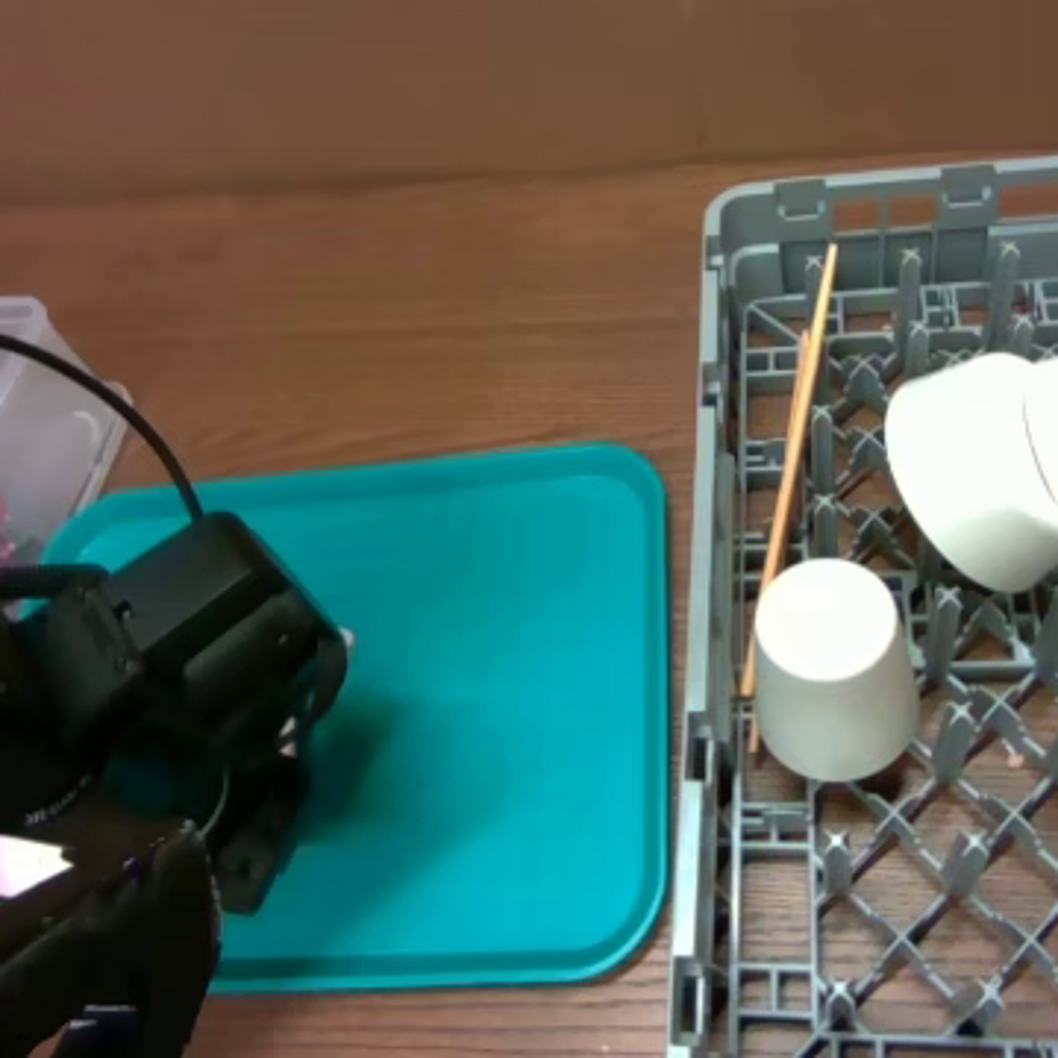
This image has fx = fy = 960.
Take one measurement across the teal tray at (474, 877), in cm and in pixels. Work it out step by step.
Real span ≈ 30.2 cm
Edge pixels: (431, 461), (447, 981)
Apparent span = √((447 − 431)² + (981 − 461)²) = 520 px
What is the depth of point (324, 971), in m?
0.459
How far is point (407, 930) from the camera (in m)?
0.467
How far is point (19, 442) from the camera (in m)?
0.585
